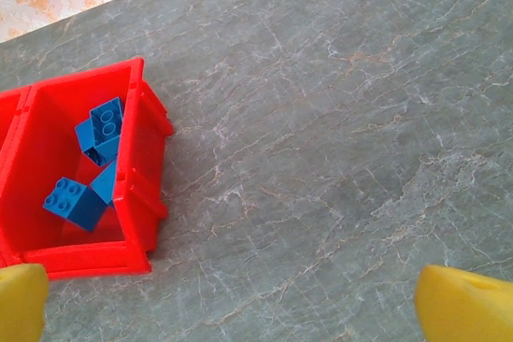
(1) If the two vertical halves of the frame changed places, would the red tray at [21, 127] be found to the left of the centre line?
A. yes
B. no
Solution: B.
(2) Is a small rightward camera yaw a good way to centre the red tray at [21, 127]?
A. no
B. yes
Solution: A.
